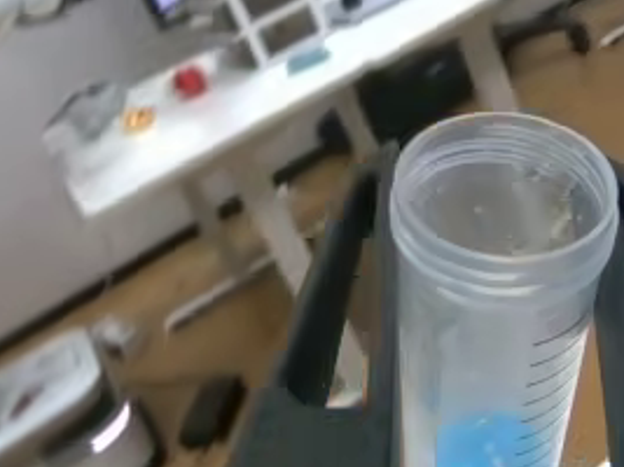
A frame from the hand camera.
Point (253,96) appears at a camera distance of 1.63 m.
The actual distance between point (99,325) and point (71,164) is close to 0.98 m.
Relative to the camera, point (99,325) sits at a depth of 2.64 m.
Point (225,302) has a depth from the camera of 2.57 m.
